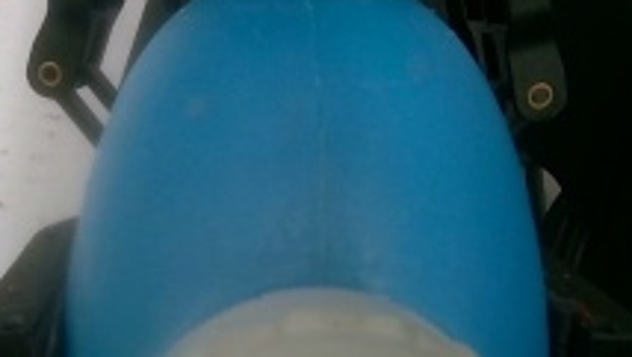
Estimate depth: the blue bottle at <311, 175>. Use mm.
62 millimetres.
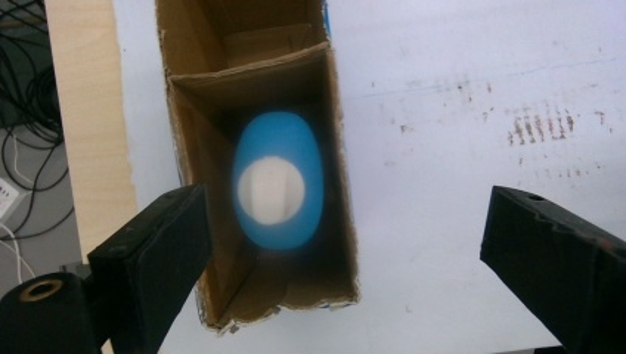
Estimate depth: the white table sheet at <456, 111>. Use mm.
348 millimetres.
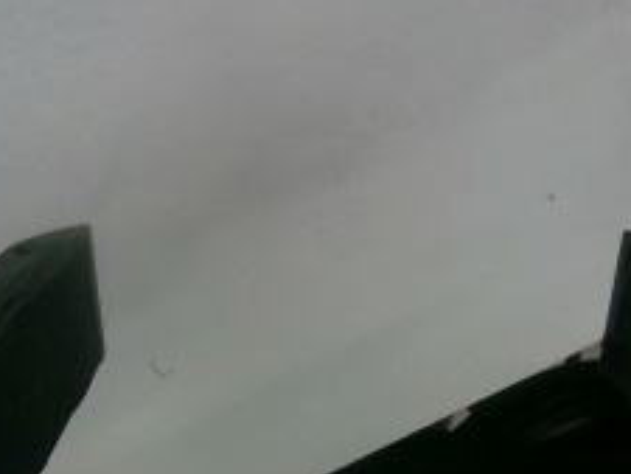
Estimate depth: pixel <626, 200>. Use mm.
193 millimetres.
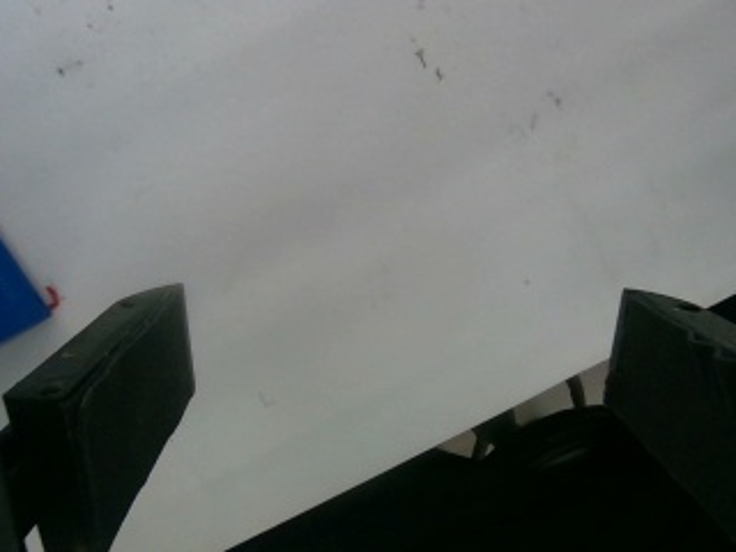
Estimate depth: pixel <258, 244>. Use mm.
215 millimetres.
